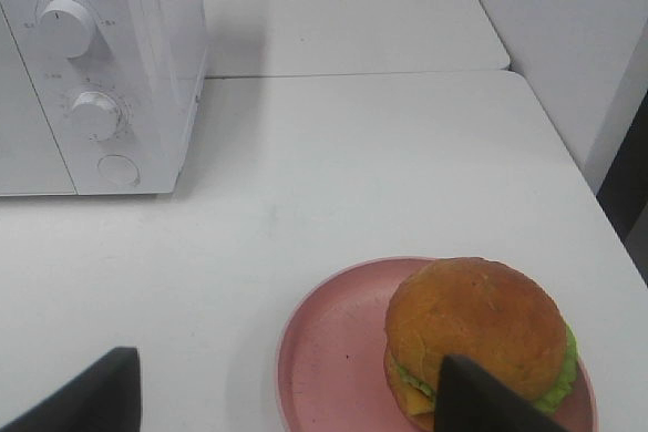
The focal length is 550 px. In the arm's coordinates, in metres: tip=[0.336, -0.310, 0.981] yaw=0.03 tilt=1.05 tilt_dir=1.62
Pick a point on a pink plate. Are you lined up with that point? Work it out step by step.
Pink plate: pixel (327, 378)
Going straight down, the gripper lands: below the image
Offset right in the image ≈ 0.022 m
Offset up in the image ≈ 0.123 m
Image right, in the arm's axes = (cos(yaw), sin(yaw)) = (cos(0.03), sin(0.03)) = (1.000, 0.030)
Image up, in the arm's axes = (-sin(yaw), cos(yaw)) = (-0.030, 1.000)
Move = offset right × image right + offset up × image up = 0.022 × (1.000, 0.030) + 0.123 × (-0.030, 1.000) = (0.018, 0.124) m
Goal = tip + move = (0.336, -0.310) + (0.018, 0.124) = (0.354, -0.186) m
Length of the move = √(0.018² + 0.124²) = 0.125 m
Lined up (within 0.02 m)? 0.125 ≥ 0.02, so no
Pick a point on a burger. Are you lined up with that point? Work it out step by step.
Burger: pixel (476, 321)
Going straight down, the gripper lands: below the image
Offset right in the image ≈ 0.094 m
Offset up in the image ≈ 0.099 m
Image right, in the arm's axes = (cos(yaw), sin(yaw)) = (cos(0.03), sin(0.03)) = (1.000, 0.030)
Image up, in the arm's axes = (-sin(yaw), cos(yaw)) = (-0.030, 1.000)
Move = offset right × image right + offset up × image up = 0.094 × (1.000, 0.030) + 0.099 × (-0.030, 1.000) = (0.091, 0.102) m
Goal = tip + move = (0.336, -0.310) + (0.091, 0.102) = (0.427, -0.208) m
Length of the move = √(0.091² + 0.102²) = 0.137 m
Lined up (within 0.02 m)? 0.137 ≥ 0.02, so no
